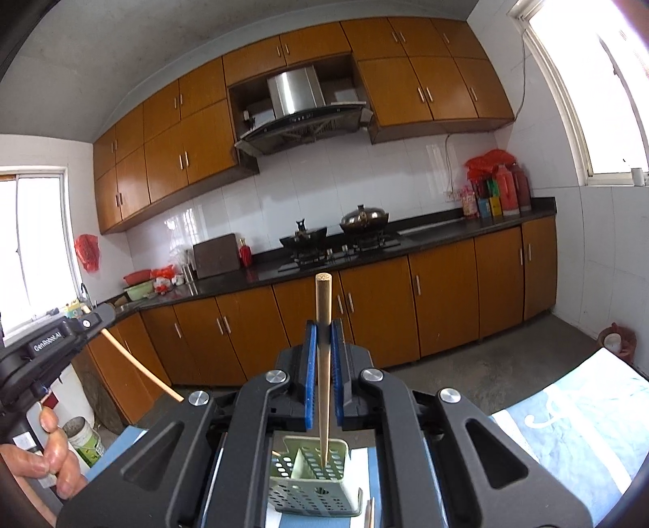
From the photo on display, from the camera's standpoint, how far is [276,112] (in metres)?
1.43

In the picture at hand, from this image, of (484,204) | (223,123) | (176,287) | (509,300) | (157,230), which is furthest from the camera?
(157,230)

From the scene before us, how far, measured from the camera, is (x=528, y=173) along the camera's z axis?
1.31 m

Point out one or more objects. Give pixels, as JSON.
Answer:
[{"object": "blue cloth", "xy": [568, 427]}, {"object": "green perforated holder", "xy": [321, 483]}]

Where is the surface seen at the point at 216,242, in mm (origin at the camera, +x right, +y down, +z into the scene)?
(-863, -174, 1884)

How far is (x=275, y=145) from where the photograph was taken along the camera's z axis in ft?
5.24

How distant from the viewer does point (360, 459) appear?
32.1 centimetres

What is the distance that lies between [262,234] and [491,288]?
1.66 meters

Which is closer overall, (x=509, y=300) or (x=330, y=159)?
(x=509, y=300)

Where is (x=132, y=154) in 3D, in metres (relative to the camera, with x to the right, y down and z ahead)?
(-1.588, -0.909, 1.476)

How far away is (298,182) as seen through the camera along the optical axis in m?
1.80

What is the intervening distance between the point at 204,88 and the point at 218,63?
0.761 feet

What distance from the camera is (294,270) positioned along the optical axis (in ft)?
4.53

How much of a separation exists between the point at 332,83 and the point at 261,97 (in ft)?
1.88

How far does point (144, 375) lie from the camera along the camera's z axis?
1.35 metres

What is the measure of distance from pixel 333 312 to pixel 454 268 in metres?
0.73

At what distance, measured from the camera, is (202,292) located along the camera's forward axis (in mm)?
1436

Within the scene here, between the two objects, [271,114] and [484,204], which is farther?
[271,114]
